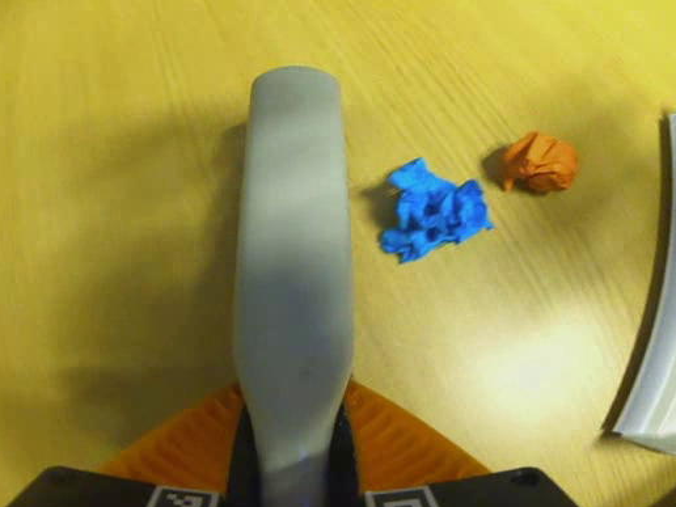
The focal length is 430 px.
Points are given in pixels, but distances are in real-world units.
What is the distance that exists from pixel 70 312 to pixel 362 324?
134 millimetres

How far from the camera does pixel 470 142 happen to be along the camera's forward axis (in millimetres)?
181

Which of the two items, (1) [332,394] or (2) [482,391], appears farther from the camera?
(2) [482,391]

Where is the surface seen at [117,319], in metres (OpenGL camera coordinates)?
(-0.097, -0.036, -0.167)

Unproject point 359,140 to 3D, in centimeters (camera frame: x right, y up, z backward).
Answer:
(1.0, 5.7, -18.3)

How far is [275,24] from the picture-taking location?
0.20 meters

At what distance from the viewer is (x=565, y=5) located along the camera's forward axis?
0.665ft

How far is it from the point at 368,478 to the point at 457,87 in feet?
0.63

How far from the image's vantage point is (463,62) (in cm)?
19.2

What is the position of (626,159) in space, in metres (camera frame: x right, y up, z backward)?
(0.154, 0.048, -0.178)

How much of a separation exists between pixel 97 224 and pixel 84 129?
0.217 ft

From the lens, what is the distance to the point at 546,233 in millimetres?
172

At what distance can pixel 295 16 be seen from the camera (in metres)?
0.20

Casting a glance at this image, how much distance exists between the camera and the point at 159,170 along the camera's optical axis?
0.18 metres

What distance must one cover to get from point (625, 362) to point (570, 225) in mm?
82

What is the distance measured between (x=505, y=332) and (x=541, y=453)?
0.231ft

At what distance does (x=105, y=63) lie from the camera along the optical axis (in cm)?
19.7

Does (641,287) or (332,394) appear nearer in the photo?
(332,394)

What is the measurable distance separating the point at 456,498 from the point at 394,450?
31mm

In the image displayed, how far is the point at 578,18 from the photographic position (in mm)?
200
